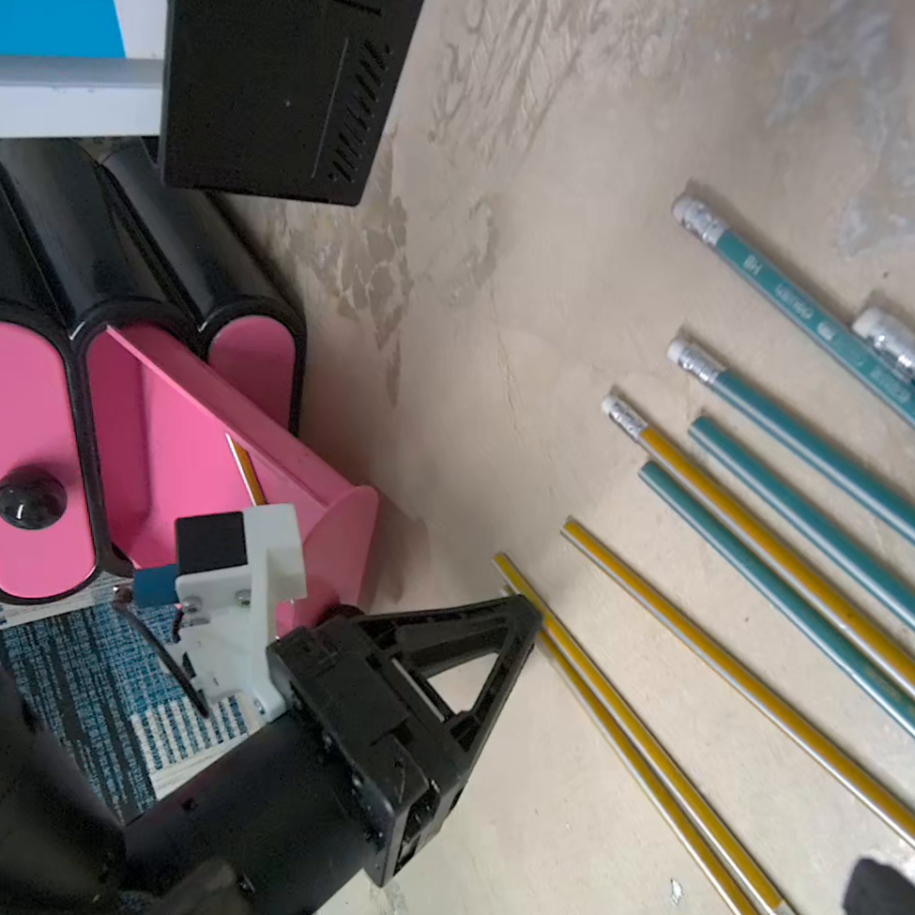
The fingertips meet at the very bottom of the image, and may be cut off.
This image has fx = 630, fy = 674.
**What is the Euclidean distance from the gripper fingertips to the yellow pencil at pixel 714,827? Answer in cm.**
16.2 cm.

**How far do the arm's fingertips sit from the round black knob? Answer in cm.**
37.1 cm.

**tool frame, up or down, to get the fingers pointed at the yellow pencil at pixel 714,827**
Down.

